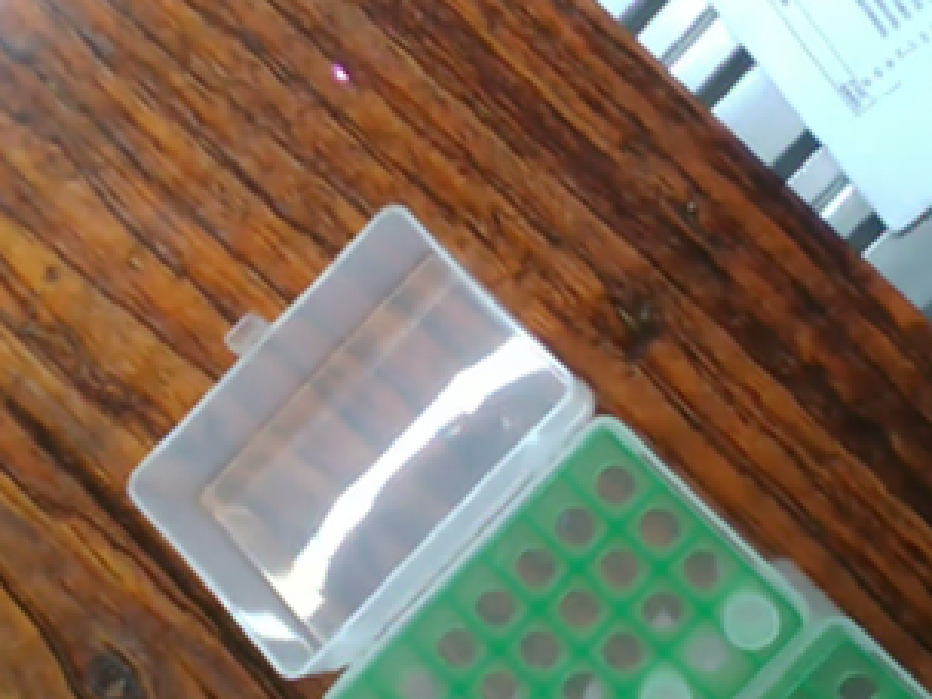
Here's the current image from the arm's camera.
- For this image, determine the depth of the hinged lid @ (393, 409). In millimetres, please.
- 493 mm.
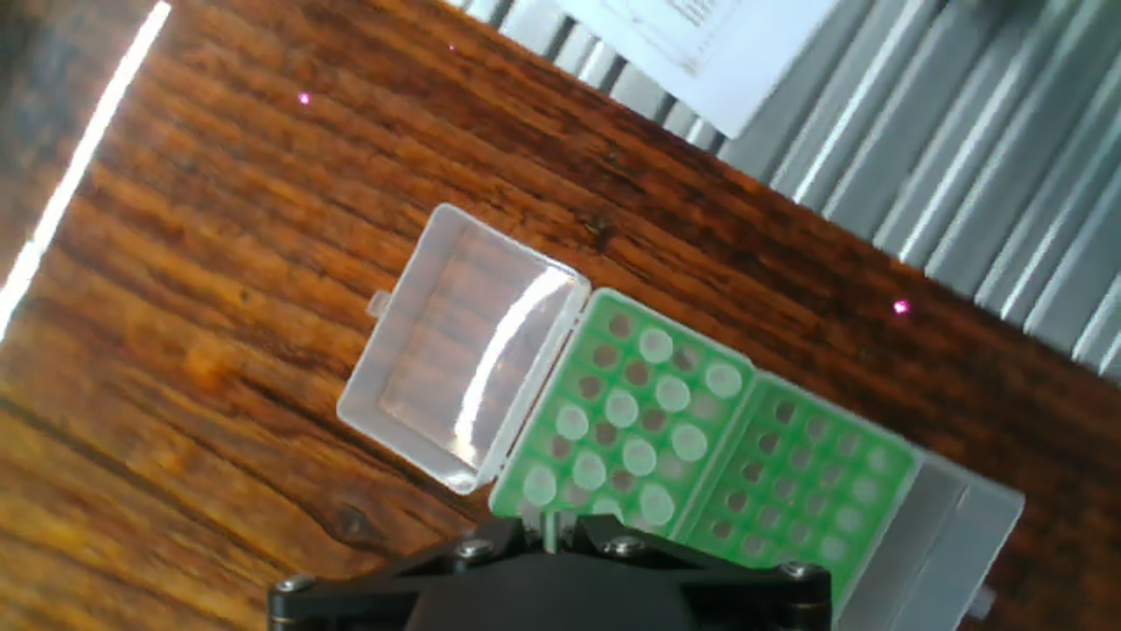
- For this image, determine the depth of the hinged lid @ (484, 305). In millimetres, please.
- 497 mm.
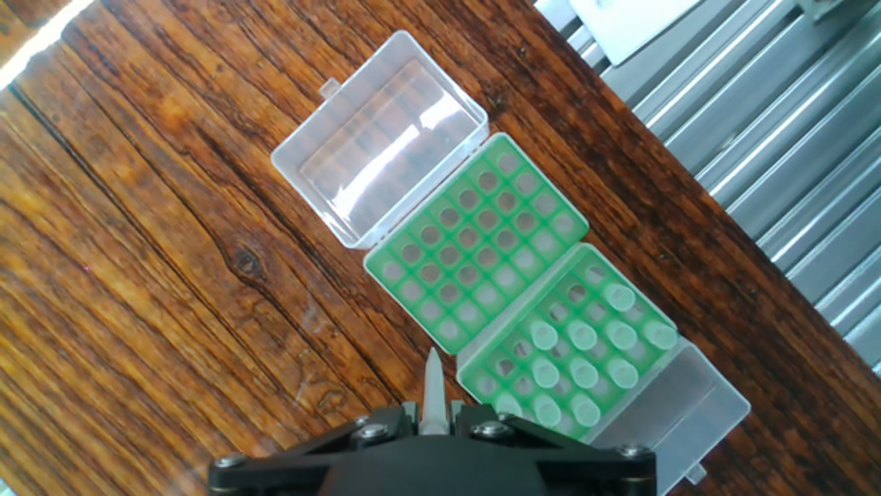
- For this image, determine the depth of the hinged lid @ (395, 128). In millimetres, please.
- 504 mm.
